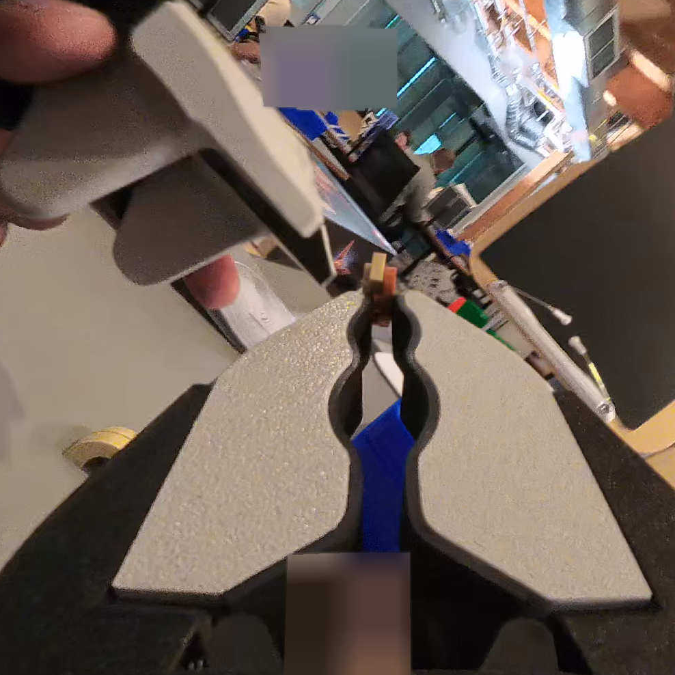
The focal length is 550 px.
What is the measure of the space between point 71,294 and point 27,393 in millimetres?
81

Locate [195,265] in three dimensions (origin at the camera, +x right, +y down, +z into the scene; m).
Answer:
(-0.044, -0.024, 0.183)

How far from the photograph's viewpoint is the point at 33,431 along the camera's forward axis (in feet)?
0.734

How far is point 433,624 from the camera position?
29.7cm

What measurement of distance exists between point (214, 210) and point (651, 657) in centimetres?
16.2

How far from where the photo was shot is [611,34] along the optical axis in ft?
13.343

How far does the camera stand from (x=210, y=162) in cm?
17.1

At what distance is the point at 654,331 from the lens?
0.628m

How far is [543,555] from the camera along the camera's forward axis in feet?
0.219

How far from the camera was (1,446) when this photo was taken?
209mm

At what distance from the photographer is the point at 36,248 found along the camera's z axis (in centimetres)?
30.5

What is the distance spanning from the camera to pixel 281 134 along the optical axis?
0.422ft

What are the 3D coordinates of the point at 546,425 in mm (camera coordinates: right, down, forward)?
(34, 14, 86)

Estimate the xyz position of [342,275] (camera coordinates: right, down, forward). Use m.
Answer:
(0.012, -0.083, 0.719)
